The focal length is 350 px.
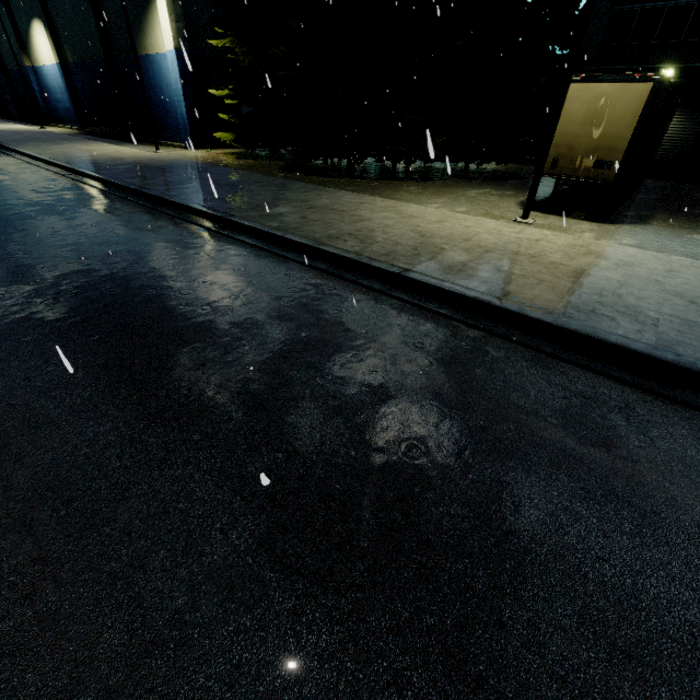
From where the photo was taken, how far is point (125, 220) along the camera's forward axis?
9344 millimetres

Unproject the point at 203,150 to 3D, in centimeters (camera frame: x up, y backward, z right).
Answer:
(1362, -2388, -996)

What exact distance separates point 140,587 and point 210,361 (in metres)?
2.50

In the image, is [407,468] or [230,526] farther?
[407,468]

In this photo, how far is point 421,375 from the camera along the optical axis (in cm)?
424

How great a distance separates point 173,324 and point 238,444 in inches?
103

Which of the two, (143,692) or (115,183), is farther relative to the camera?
(115,183)

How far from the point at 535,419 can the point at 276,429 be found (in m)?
2.69

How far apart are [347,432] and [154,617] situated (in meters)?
1.93

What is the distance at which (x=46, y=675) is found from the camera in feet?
6.26

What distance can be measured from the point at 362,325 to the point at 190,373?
2.41 metres

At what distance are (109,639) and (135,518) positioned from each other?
2.49ft

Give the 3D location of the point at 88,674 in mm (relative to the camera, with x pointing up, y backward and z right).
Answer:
(-1776, -1917, -1435)

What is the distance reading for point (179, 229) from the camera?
8867 mm

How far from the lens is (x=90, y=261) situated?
6.84 meters

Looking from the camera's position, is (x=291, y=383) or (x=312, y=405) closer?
(x=312, y=405)

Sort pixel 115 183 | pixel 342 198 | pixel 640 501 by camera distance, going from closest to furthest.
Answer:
pixel 640 501, pixel 342 198, pixel 115 183

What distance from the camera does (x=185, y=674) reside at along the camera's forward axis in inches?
76.1

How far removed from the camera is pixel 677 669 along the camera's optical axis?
2027 millimetres

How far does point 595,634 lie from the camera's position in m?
2.15

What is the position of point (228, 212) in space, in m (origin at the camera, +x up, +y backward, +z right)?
(3.67, -9.37, -3.26)

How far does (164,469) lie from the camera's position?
3.01 meters

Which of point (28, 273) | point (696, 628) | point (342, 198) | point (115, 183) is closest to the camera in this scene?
point (696, 628)
